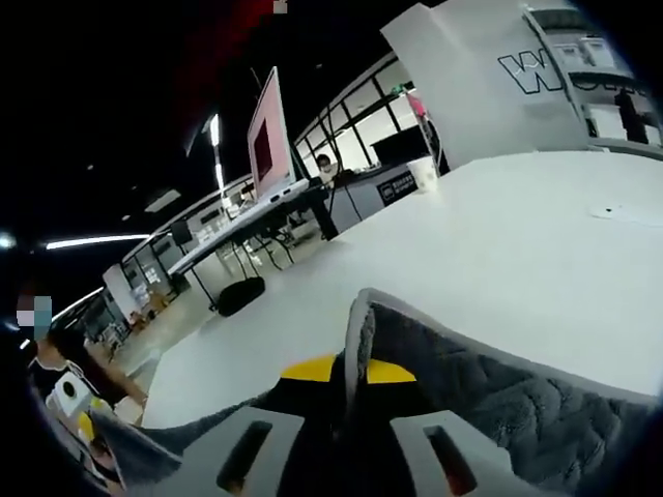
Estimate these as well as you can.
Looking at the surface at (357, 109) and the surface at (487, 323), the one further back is the surface at (357, 109).
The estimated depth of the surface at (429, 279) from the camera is 190 mm.
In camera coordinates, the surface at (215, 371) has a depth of 186 mm.
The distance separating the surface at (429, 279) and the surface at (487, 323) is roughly 80 mm.
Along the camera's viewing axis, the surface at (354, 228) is 463 mm out.
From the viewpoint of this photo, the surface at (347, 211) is 2439 mm away.
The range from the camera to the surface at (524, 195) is 249 mm.
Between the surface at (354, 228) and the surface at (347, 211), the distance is 2033 mm.
